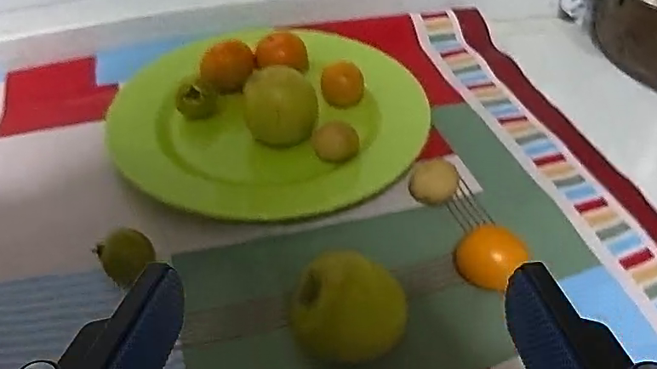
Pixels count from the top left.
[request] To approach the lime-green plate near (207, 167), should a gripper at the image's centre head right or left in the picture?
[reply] left
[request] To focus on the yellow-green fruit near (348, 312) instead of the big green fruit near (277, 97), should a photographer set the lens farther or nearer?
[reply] nearer
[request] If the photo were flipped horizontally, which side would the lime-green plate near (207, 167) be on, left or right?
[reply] right
